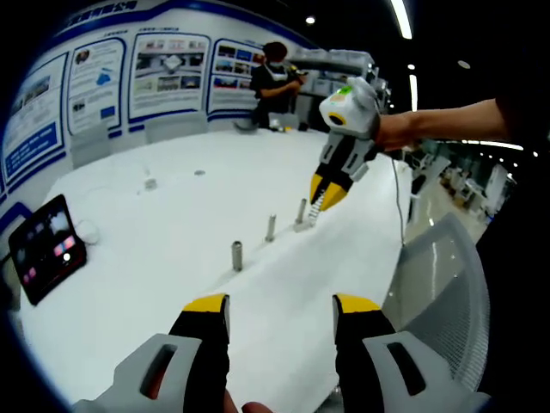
Prompt: Work out whether the point at (309, 54) or the point at (140, 127) is the more distant one.
Response: the point at (309, 54)

Prompt: Camera-to-point at (238, 249) range (cm)?
Response: 24.9 centimeters

Prompt: What distance is the point at (354, 307) from the camera at (cm)?
Response: 8.4 centimeters

Prompt: Please verify whether the lens is less than 20 centimeters from the point at (399, 279).
Response: no

